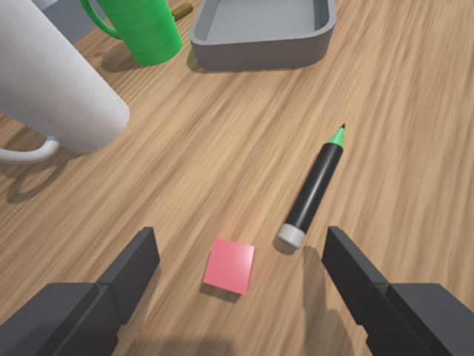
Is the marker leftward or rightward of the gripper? Right
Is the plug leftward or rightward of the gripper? Left
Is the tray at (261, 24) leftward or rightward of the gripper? Right
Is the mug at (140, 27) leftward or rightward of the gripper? Left
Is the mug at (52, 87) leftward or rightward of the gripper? Left
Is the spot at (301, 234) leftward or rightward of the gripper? Right
